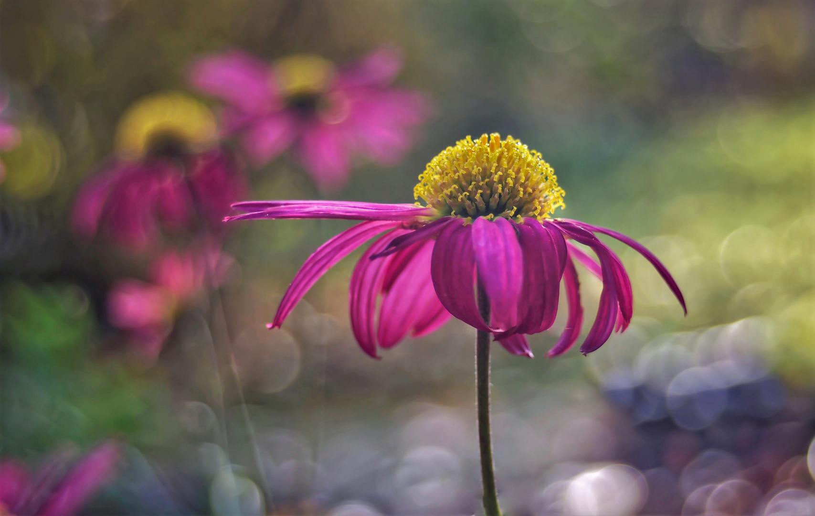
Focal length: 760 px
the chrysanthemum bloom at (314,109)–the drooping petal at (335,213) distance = 13 centimetres
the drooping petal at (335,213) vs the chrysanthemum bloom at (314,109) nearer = the drooping petal
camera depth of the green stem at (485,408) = 9 centimetres
